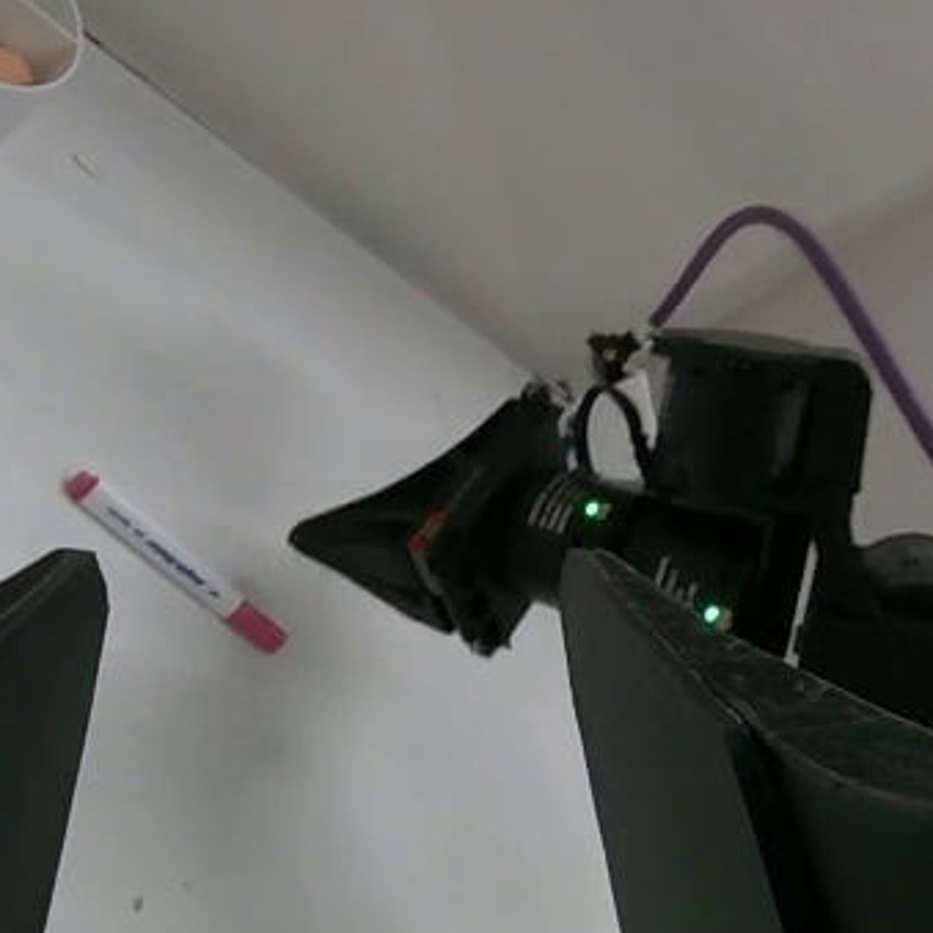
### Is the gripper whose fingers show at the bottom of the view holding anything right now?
No, its fingers are open and there is nothing between them that it is gripping.

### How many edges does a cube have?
A cube has twelve edges.

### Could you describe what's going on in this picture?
A pale work surface is seen from a gripper's camera, with a white and pink marker lying on it. A black robotic arm with a pointed end, green lights and a purple cable reaches in from the right. Part of a pale container with something orange inside shows in the top left corner.

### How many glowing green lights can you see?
There are two glowing green lights.

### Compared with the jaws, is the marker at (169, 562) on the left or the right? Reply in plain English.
Pretty sure it's left.

